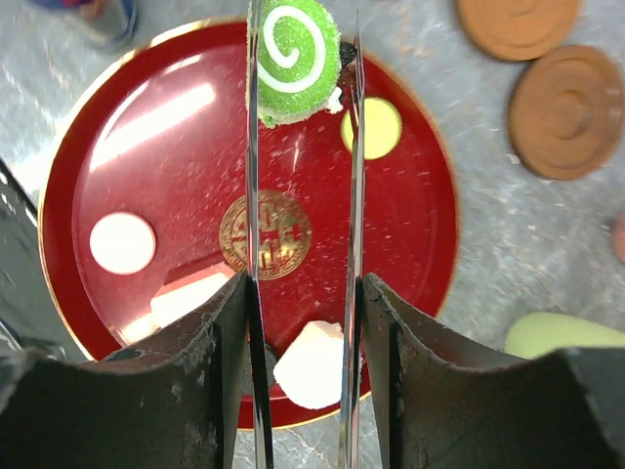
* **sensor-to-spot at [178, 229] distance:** 286 millimeters
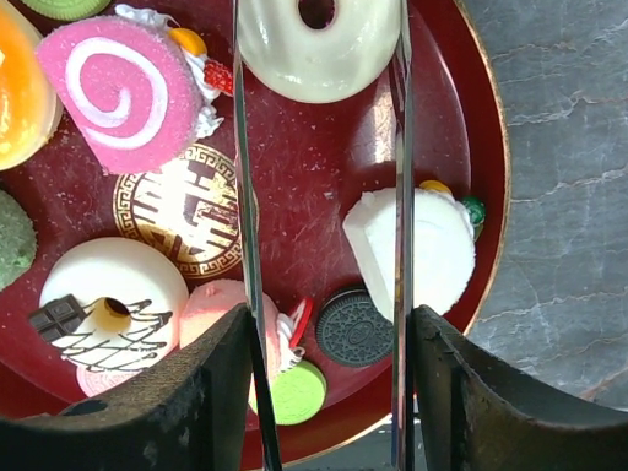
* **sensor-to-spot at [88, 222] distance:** 241 millimeters
